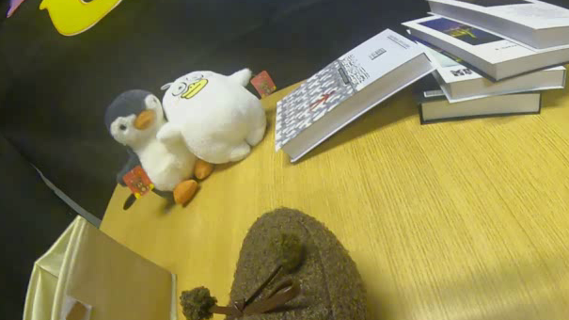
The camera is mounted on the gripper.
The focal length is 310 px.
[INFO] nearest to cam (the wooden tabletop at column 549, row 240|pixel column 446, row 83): the wooden tabletop at column 549, row 240
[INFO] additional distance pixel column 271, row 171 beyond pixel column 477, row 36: 5 inches
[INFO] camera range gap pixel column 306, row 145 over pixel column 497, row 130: 5 inches
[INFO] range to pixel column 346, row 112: 16 inches
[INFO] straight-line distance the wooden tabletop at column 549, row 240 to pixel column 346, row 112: 12 inches
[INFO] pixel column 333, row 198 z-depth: 14 inches
